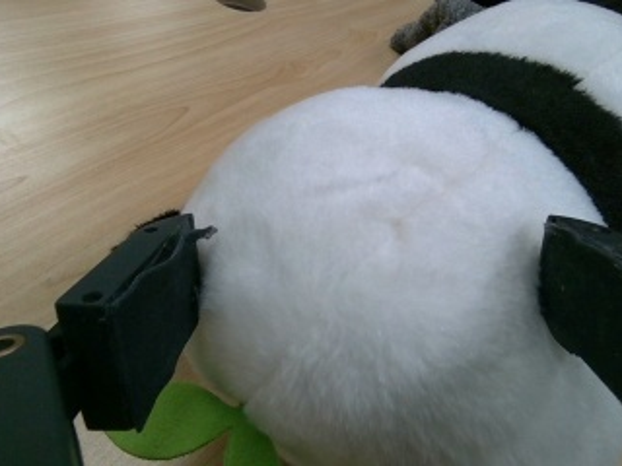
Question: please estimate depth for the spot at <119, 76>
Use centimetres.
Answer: Approx. 26.5 cm.

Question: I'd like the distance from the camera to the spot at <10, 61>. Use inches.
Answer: Approx. 9.8 in.

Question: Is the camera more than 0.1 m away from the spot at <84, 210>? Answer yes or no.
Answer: Yes.

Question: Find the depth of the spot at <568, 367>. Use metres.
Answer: Approx. 0.084 m.

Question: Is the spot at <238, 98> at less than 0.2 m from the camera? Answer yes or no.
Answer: No.

